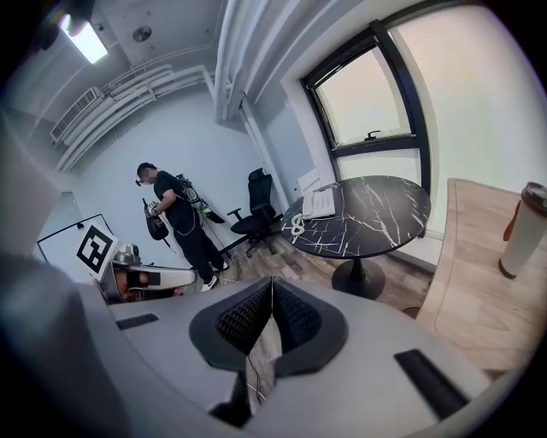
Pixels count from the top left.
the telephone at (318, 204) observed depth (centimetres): 65.7
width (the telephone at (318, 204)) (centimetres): 16.0
